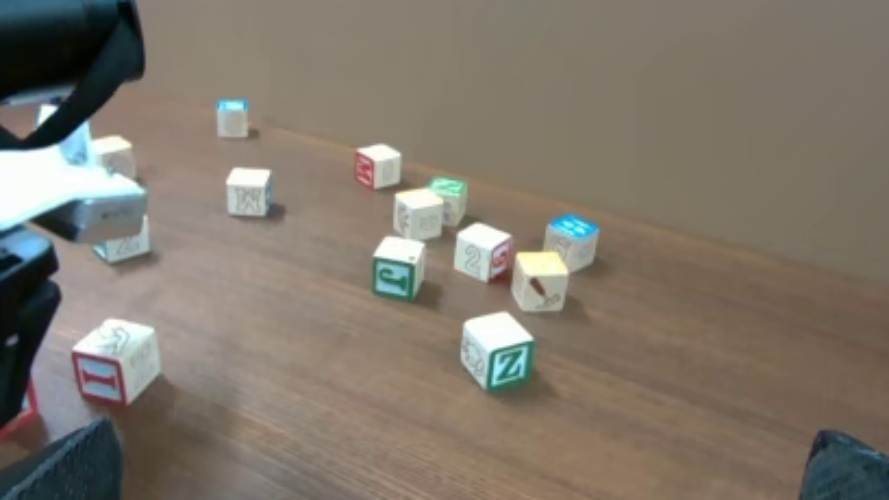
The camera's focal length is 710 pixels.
If every pixel's y is replaced by the image height minus y, which side of the pale wooden cube at pixel 118,348 does the letter-A cube at pixel 398,257 land on, right or left? Return JSON. -> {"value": "right"}
From the camera's view, to sweep the pale wooden cube at pixel 118,348 away from the gripper, do you sweep to the right? Return JSON. -> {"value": "no"}
